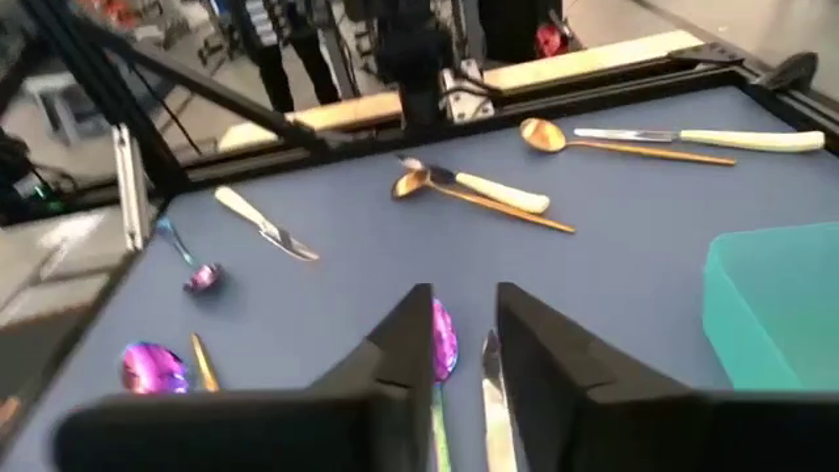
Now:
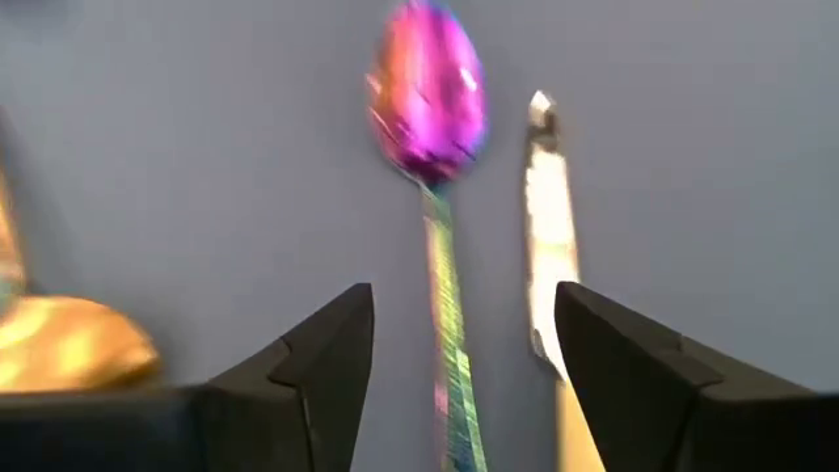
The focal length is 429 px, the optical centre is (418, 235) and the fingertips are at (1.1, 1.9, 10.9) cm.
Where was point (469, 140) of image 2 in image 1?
[448, 360]
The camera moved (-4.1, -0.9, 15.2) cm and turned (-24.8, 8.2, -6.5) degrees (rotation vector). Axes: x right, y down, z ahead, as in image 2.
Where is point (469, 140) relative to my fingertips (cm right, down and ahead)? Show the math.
In image 1: (448, 360)
Lens distortion: small
With the camera's turn undone = (448, 360) rotated by (24.8, -8.2, 6.5) degrees = (382, 170)
Disparity in x = 382 - 469 = -87 px
Pixels from centre = 382 - 418 = -36 px
Depth = (focal length * move right - pixels from centre * move ahead) / disparity = (429 * (-4.1) - (-36) * 15.2) / (-87) = (-1758.9 - (-547.2)) / (-87) = -1211.7 / (-87) = 13.9 cm
Right of the camera = (x - centre x) * depth / focal length = (469 - 418) * 13.9 / 429 = 1.7 cm
Down from the camera = (y - centre y) * depth / focal length = (140 - 235) * 13.9 / 429 = -3.1 cm
Offset = (right, down, depth) - fingertips = (1.7, -3.1, 13.9) - (1.1, 1.9, 10.9) = (0.6, -5.0, 3.0) cm
If I closed now, would that point be between the fingertips? no
